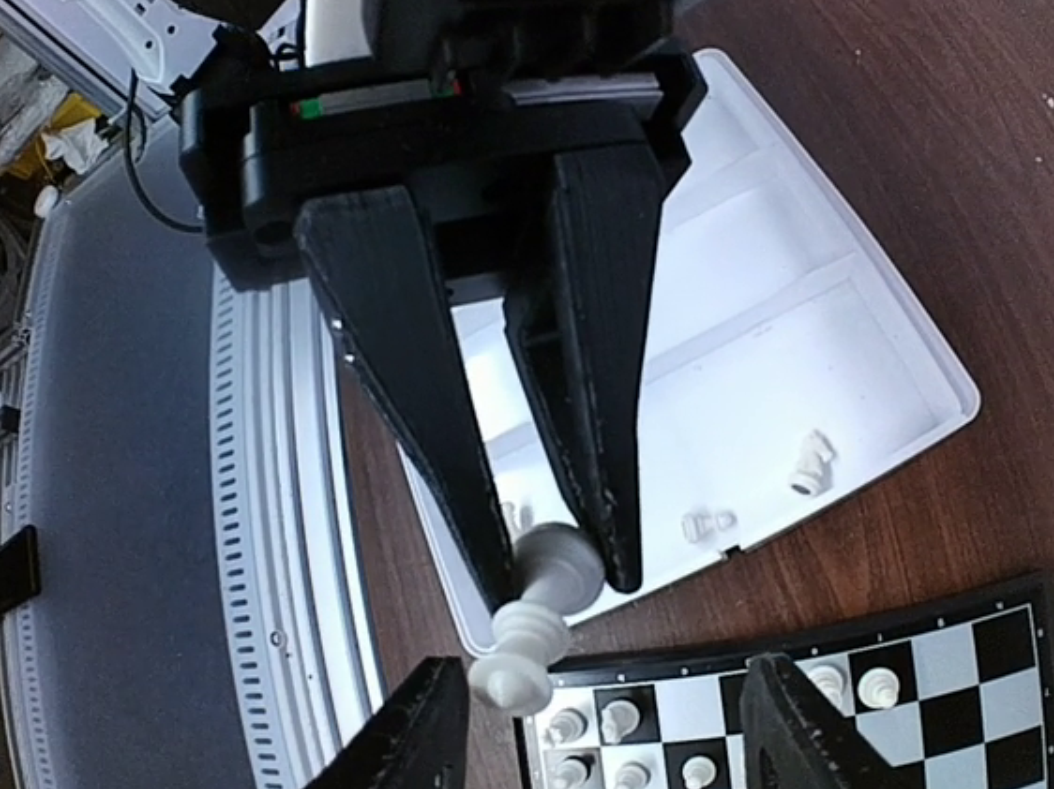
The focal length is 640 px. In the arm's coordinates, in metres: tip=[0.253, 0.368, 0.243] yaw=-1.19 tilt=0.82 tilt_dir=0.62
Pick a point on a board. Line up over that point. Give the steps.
Board: pixel (974, 726)
Where the gripper would land: (718, 620)
Gap right in the picture: about 0.126 m
Gap up in the picture: about -0.067 m
Picture right, in the arm's axes = (cos(yaw), sin(yaw)) = (cos(-1.19), sin(-1.19)) = (0.372, -0.928)
Picture up, in the arm's axes = (-sin(yaw), cos(yaw)) = (0.928, 0.372)
Move = gap right * picture right + gap up * picture up = 0.126 * (0.372, -0.928) + (-0.067) * (0.928, 0.372) = (-0.015, -0.142) m
Goal = tip + move = (0.253, 0.368) + (-0.015, -0.142) = (0.238, 0.226) m
Length of the move = sqrt((-0.015)^2 + (-0.142)^2) = 0.143 m
Lined up to begin with (within 0.02 m)? 0.143 >= 0.02, so no
